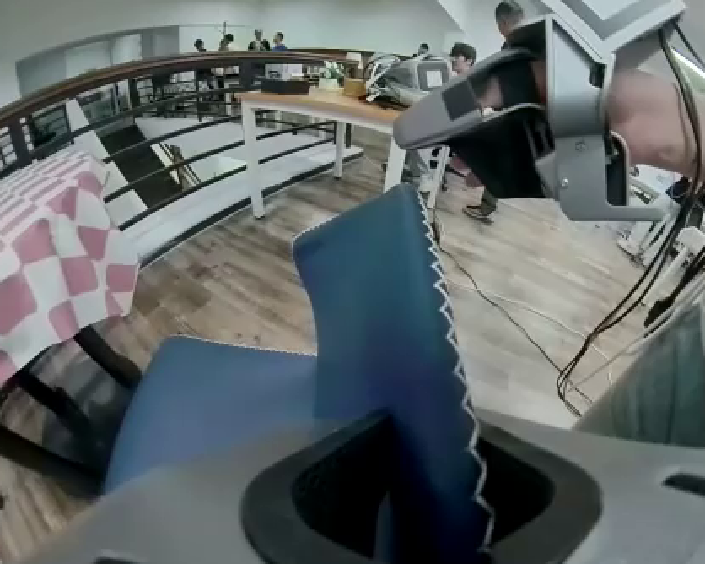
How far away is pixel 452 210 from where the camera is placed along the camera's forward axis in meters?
1.964

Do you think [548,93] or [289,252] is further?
[289,252]

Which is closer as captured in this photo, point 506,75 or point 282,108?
point 506,75

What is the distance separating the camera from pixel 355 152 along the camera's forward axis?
264.2 cm

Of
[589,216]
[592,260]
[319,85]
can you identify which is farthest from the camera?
[592,260]

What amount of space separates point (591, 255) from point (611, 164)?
101.17 inches

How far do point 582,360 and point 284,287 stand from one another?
1554 millimetres

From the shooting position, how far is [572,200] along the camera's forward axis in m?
0.104

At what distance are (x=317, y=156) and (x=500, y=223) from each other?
180.5cm

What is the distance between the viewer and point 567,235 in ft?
6.184

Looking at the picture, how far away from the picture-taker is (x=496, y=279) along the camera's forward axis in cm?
134.6

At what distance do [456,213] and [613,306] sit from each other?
1433 millimetres

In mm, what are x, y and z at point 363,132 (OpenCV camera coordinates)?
(87, -2304, 3663)

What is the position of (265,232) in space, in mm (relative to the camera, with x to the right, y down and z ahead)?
(-532, -299, 1563)

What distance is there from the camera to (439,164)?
1.724 m

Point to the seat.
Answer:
(209, 402)

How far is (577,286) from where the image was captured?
4.415ft

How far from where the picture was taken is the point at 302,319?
1.104 m
